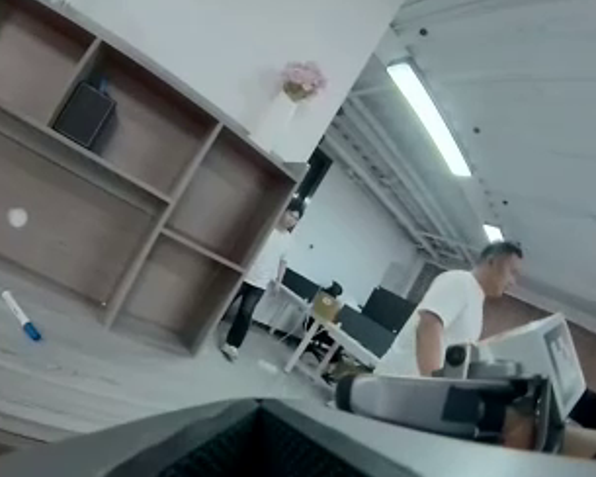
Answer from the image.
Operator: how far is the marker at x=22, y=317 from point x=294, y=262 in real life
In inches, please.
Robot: 111.0 in
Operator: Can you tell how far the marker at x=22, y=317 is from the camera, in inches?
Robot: Looks like 10.9 in.
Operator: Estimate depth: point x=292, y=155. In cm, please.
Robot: I'd say 64.7 cm.
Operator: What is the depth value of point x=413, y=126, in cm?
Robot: Point x=413, y=126 sits about 206.5 cm away.
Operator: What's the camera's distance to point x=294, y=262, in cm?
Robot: It's about 307.3 cm away.
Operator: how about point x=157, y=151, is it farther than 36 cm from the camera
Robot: yep
